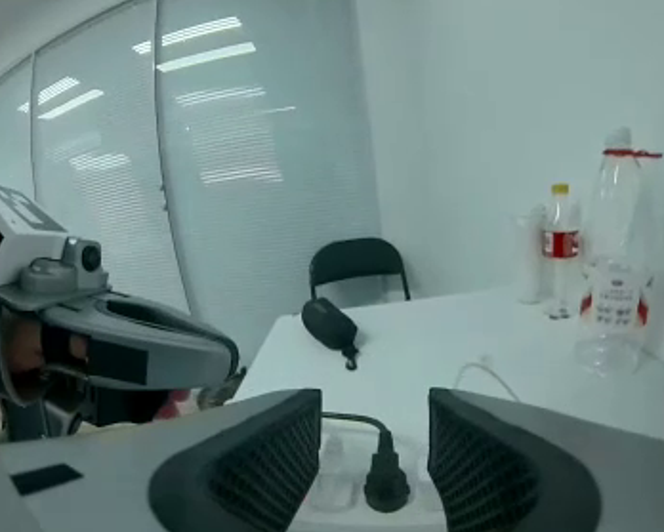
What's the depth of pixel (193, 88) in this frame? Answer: 129.8 centimetres
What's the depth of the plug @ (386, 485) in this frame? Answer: 18.4 centimetres
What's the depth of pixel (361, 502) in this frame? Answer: 19.8 centimetres
